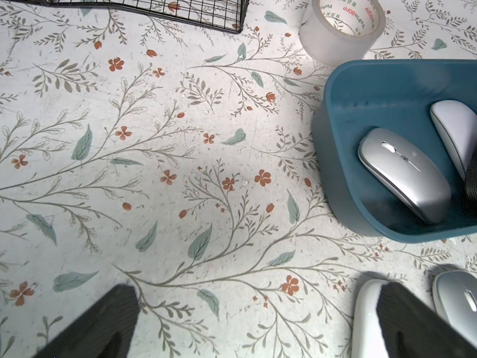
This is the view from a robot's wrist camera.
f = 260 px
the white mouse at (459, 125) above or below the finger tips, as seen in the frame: Above.
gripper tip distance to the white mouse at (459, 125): 0.330m.
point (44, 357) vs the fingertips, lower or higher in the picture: Lower.
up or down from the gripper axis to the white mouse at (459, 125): Down.
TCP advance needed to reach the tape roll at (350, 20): 0.331m.
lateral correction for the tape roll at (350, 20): Right.
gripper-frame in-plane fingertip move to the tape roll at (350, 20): 0.134m right, 0.076m up.
